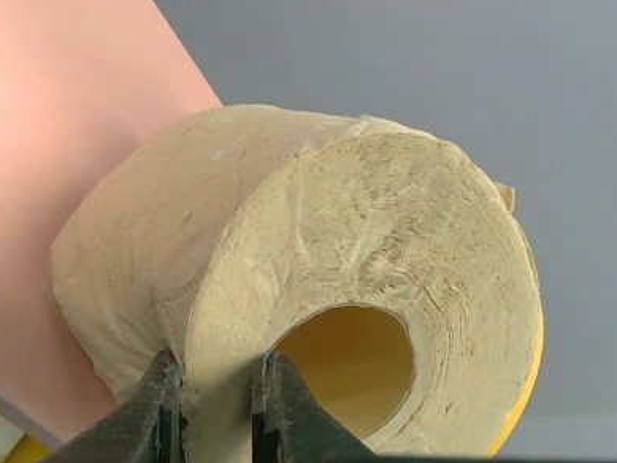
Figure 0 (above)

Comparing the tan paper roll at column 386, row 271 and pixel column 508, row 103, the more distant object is pixel column 508, row 103.
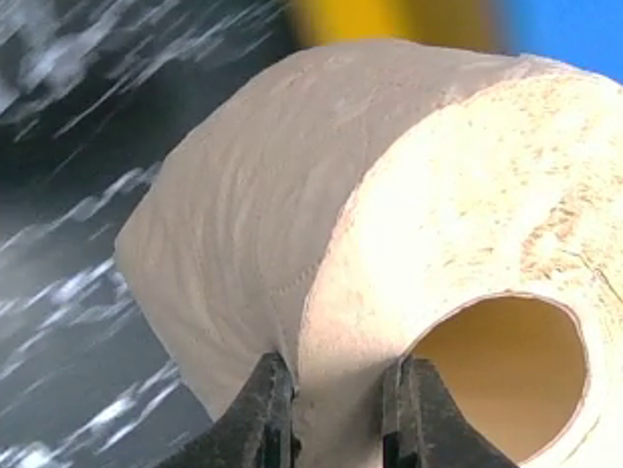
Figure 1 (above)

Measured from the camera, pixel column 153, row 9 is 366 mm away.
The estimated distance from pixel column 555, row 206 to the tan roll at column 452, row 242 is 21 mm.
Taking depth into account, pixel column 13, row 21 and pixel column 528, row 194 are 263 mm apart.
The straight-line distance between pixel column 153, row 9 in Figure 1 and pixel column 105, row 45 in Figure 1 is 28 mm.
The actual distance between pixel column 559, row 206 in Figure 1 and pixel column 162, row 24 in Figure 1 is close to 268 mm.
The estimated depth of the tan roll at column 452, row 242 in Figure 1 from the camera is 137 mm.
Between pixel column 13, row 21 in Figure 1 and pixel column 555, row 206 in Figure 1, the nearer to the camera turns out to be pixel column 555, row 206 in Figure 1.
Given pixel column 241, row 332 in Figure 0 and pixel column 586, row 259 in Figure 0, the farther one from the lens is pixel column 586, row 259 in Figure 0.
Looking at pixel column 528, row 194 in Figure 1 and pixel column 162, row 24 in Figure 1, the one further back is pixel column 162, row 24 in Figure 1.
